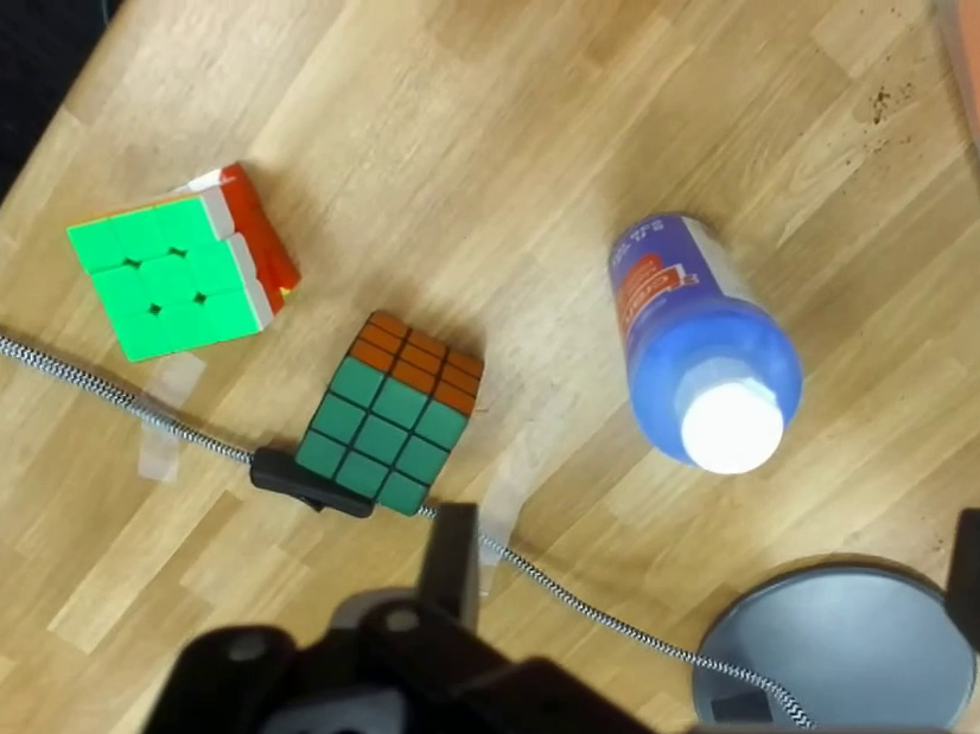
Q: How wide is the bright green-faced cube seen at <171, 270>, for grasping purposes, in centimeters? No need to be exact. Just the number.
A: 6
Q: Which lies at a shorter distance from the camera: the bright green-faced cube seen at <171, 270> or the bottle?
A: bottle
